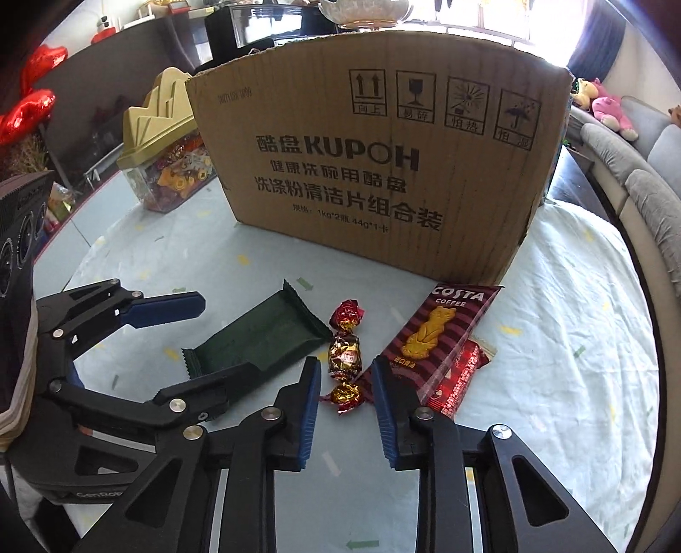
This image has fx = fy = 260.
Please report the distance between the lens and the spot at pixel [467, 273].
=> 5.9 in or so.
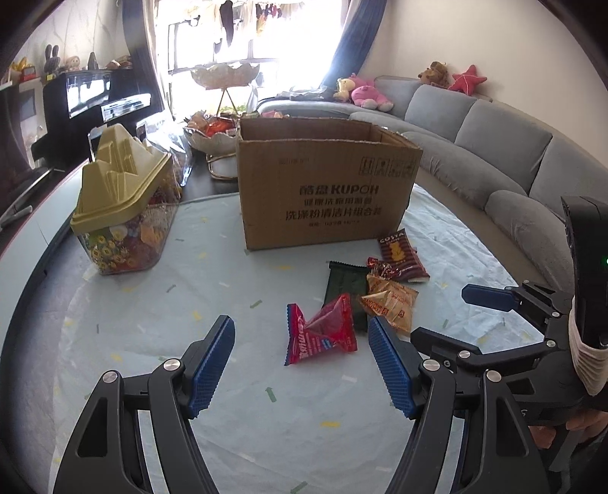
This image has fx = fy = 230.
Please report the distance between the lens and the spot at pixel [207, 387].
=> 2.9 in or so.
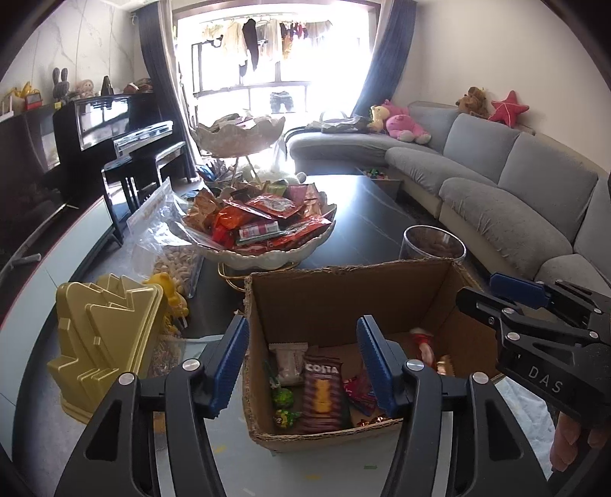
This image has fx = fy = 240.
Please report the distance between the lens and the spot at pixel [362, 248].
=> 20.0 in or so.
